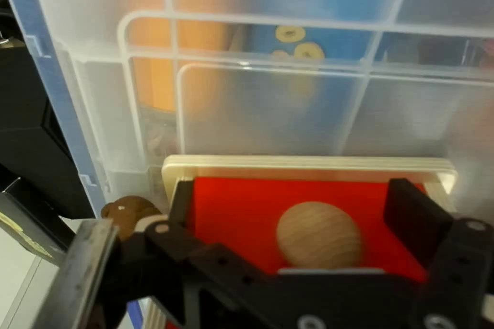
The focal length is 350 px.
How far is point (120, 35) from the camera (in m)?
0.15
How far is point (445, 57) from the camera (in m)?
0.14
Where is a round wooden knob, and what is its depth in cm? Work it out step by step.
Pixel: (320, 235)
Edge pixels: (276, 235), (360, 235)
Apparent span = 360 - 276 = 84 px
Real span ≈ 3.7 cm
Depth = focal length * real span / apparent span = 350 * 3.7 / 84 = 15.4 cm
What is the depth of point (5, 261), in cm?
98.0
